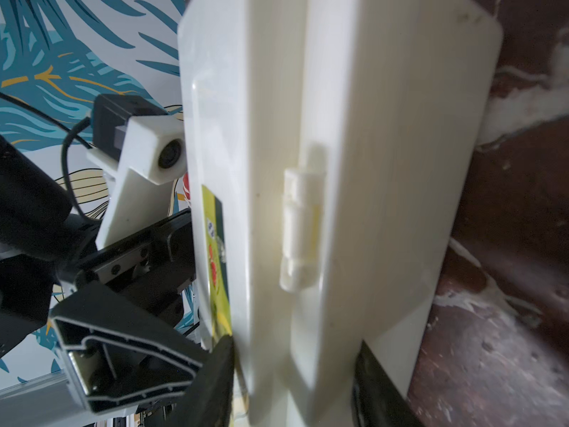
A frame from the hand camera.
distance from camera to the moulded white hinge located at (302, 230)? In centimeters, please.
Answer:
approx. 6.2 centimeters
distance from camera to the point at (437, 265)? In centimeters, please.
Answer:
approx. 10.5 centimeters
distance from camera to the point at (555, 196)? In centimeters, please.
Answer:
approx. 7.4 centimeters
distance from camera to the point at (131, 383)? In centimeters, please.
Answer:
approx. 12.6 centimeters
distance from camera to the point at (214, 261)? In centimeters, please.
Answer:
approx. 10.3 centimeters
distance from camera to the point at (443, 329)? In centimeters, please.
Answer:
approx. 11.0 centimeters
